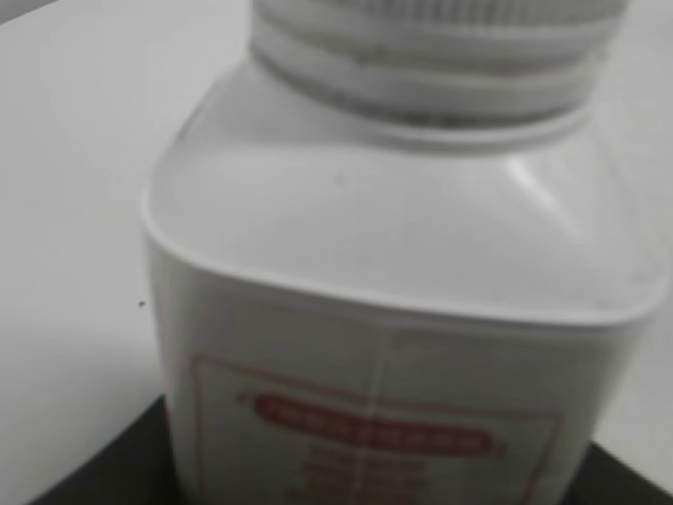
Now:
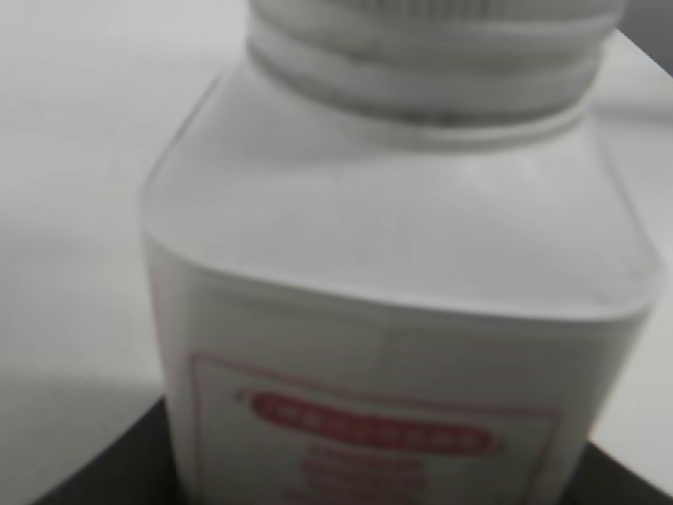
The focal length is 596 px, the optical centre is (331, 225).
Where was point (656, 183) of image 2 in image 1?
out of view
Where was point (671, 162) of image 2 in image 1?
out of view
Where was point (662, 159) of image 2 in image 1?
out of view
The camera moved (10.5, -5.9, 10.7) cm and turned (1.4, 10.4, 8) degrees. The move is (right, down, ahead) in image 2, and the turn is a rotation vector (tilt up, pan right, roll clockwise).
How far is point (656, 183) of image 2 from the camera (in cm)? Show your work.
Match in image 1: out of view, so can't triangulate
Estimated depth: about 25.9 cm
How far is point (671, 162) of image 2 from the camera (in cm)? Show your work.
Match in image 1: out of view, so can't triangulate
Estimated depth: about 27.9 cm
